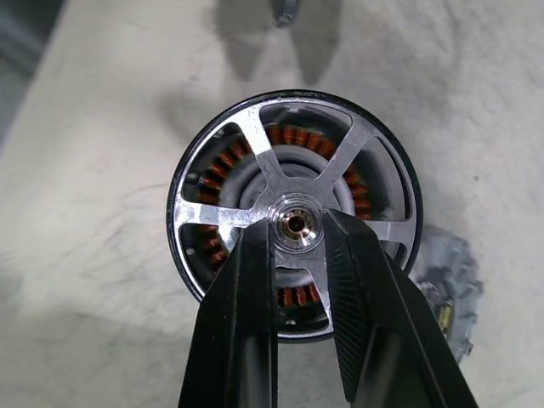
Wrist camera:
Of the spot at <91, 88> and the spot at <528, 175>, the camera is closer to the spot at <91, 88>.
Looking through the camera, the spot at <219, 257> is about 0.123m away.
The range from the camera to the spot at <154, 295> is 0.146m.
